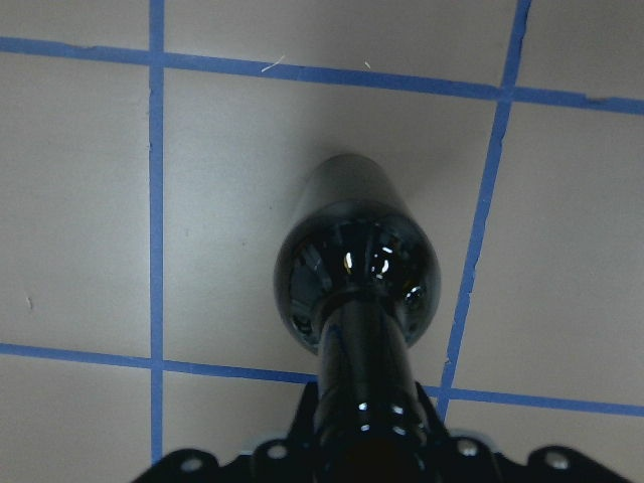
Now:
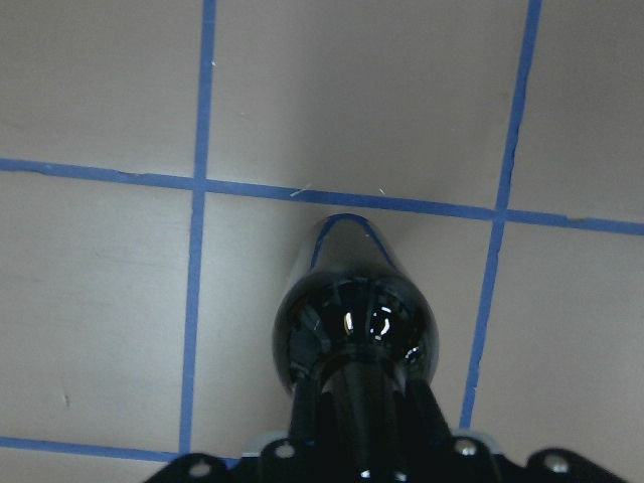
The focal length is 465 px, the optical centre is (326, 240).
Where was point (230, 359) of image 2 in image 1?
[201, 261]
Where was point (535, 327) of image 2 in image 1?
[542, 227]
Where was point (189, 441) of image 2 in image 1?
[162, 346]
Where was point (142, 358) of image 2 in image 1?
[106, 259]
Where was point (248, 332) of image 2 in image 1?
[218, 231]
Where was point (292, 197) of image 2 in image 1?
[263, 73]
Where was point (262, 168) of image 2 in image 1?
[227, 37]
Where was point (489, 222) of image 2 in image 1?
[493, 103]
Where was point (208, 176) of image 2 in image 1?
[166, 48]
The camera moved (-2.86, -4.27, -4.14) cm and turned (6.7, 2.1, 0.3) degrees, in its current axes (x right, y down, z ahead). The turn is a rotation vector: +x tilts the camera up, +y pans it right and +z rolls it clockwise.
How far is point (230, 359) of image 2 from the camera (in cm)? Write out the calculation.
In image 1: (201, 261)
Lens distortion: small
With the camera's turn undone = (201, 261) rotated by (-6.7, -2.1, -0.3) degrees = (181, 317)
Disparity in x = 181 − 230 = -49 px
Pixels from centre = 181 − 326 = -145 px
Depth = (focal length × move right − pixels from centre × move ahead) ÷ disparity = (465 × (-2.86) − (-145) × (-4.14)) ÷ (-49) = (-1329.9 − 600.3) ÷ (-49) = -1930.2 ÷ (-49) = 39.4 cm
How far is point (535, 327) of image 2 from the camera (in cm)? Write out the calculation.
In image 1: (542, 227)
Lens distortion: small
With the camera's turn undone = (542, 227) rotated by (-6.7, -2.1, -0.3) degrees = (522, 280)
Disparity in y = 280 − 327 = -47 px
Pixels from centre = 280 − 240 = 40 px
Depth = (focal length × move down − pixels from centre × move ahead) ÷ disparity = (465 × (-4.27) − 40 × (-4.14)) ÷ (-47) = (-1985.55 − (-165.6)) ÷ (-47) = -1819.95 ÷ (-47) = 38.7 cm
